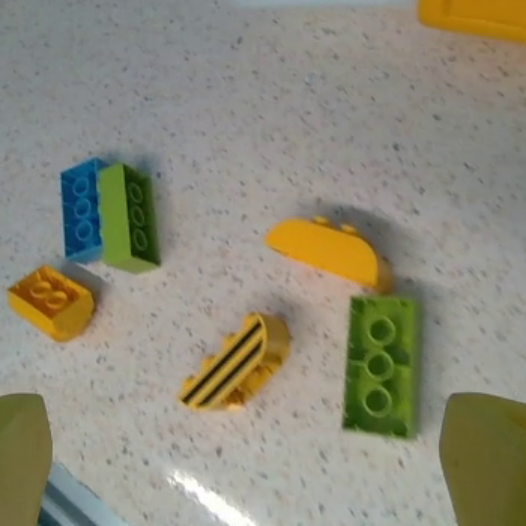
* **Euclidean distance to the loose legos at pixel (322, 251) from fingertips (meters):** 0.20
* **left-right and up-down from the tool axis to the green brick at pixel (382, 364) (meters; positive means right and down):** (+0.07, +0.12)
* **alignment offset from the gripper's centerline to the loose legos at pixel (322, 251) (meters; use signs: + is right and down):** (+0.04, +0.08)
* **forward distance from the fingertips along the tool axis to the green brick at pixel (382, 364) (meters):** 0.15
